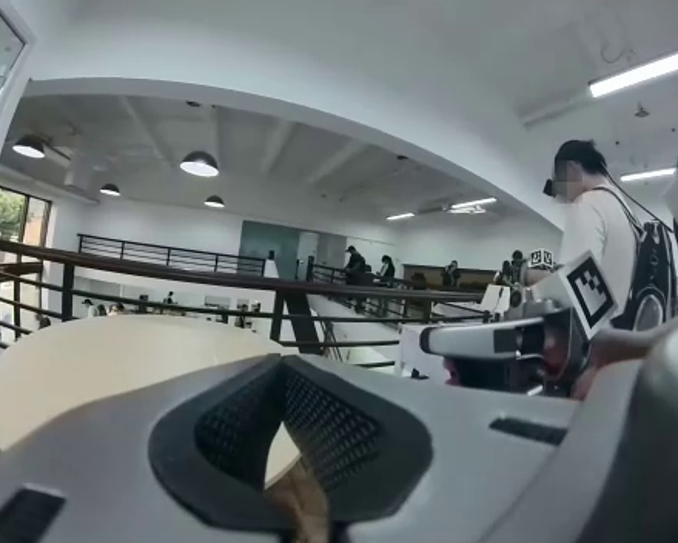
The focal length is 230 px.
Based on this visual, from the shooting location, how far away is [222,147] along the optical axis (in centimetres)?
452.6

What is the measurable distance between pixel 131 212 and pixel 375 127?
23.787 feet

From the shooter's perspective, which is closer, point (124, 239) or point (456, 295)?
point (456, 295)

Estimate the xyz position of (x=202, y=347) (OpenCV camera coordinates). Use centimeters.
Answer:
(-50.8, 30.9, 77.9)

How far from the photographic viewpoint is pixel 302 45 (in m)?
1.297

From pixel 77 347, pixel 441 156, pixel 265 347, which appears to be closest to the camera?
pixel 77 347

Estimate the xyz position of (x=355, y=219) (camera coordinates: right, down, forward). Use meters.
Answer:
(0.569, -1.708, 7.725)

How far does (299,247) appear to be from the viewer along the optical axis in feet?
23.664

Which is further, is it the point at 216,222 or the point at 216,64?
the point at 216,222

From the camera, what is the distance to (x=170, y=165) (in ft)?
16.588

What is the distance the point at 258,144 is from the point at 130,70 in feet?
13.840

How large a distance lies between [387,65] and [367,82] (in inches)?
15.00

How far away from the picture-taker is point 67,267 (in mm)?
786

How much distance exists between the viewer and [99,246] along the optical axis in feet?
15.233

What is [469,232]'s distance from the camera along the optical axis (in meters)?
6.454

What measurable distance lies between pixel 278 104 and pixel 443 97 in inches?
69.68

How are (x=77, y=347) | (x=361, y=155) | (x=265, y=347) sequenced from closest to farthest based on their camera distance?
(x=77, y=347), (x=265, y=347), (x=361, y=155)

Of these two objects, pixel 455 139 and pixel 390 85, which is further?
pixel 455 139

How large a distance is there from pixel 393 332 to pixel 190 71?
4668 millimetres

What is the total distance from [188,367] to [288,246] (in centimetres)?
659.2

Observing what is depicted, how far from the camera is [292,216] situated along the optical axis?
6921 mm

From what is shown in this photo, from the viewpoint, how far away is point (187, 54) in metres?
0.924

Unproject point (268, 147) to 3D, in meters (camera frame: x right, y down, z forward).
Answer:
(-1.540, -2.900, 4.761)
